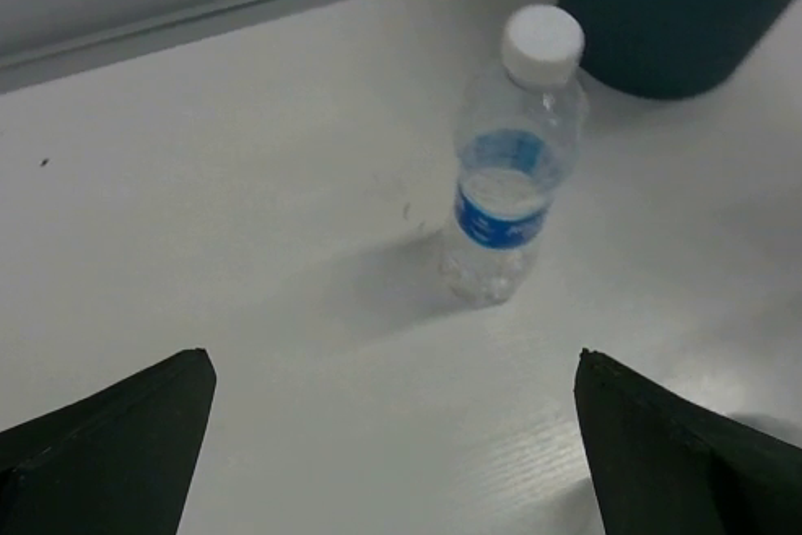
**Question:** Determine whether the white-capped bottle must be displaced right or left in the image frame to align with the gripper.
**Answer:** left

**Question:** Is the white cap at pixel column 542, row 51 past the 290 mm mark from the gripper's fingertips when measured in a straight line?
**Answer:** Nope.

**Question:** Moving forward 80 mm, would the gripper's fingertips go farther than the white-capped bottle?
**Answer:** Nope.

